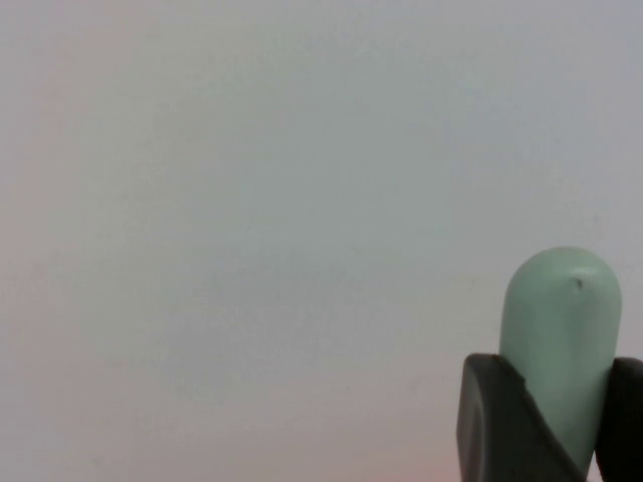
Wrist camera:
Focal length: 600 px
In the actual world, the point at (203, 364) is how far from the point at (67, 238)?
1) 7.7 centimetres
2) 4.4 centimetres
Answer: 1
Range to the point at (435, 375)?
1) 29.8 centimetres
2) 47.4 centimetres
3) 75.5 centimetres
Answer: 1
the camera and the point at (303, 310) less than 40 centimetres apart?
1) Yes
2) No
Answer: 1
